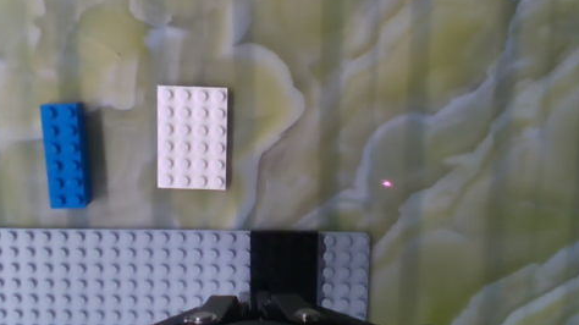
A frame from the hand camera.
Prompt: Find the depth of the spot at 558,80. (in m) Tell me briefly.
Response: The estimated depth of the spot at 558,80 from the camera is 0.259 m.

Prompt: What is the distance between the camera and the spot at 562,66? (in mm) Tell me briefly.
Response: In camera coordinates, the spot at 562,66 has a depth of 258 mm.

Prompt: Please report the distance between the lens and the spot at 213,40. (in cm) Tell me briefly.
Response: Seen from the camera, the spot at 213,40 lies at a depth of 24.8 cm.

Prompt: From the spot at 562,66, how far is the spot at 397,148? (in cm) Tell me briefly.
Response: The distance from the spot at 562,66 to the spot at 397,148 is 8.3 cm.

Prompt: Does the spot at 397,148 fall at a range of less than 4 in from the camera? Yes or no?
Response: No.

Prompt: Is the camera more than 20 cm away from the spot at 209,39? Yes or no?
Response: Yes.

